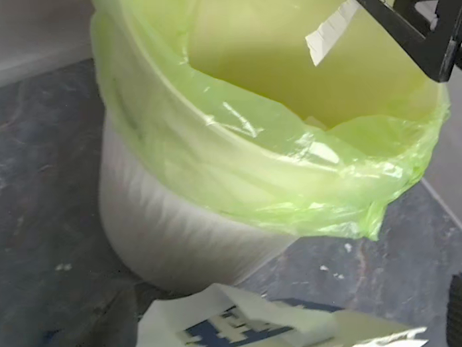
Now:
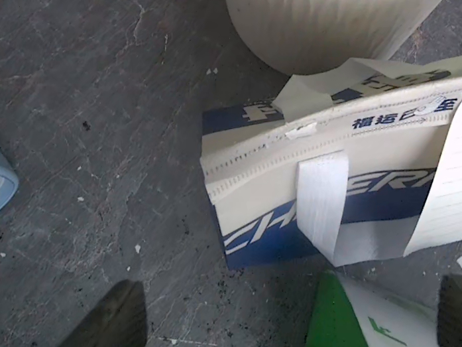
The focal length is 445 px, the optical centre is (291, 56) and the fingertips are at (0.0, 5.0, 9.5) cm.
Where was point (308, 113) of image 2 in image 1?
out of view
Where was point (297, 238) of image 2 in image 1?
out of view
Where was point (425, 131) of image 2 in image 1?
out of view
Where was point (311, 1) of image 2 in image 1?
[188, 225]
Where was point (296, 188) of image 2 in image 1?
out of view
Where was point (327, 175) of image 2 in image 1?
out of view
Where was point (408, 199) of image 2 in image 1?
out of view
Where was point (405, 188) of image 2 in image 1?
out of view
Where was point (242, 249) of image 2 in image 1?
out of view
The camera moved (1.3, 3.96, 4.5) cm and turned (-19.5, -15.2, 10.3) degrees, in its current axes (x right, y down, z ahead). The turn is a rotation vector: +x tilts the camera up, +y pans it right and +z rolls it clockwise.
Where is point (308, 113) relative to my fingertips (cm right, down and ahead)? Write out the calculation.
In image 1: out of view, so can't triangulate
Depth: about 19.1 cm
Right of the camera: about 0.8 cm
Down from the camera: about 2.3 cm
From the fingertips = (right, down, depth) - fingertips = (0.8, 2.3, 19.1) - (0.0, 5.0, 9.5) = (0.8, -2.7, 9.6) cm
Is that point where the fingertips would close? no
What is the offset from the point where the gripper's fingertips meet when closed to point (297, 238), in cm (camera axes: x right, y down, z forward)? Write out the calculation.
In image 1: out of view, so can't triangulate
Depth: about 28.5 cm
Right of the camera: about 0.4 cm
Down from the camera: about 10.9 cm
From the fingertips = (right, down, depth) - fingertips = (0.4, 10.9, 28.5) - (0.0, 5.0, 9.5) = (0.4, 5.9, 19.0) cm
Is that point where the fingertips would close? no
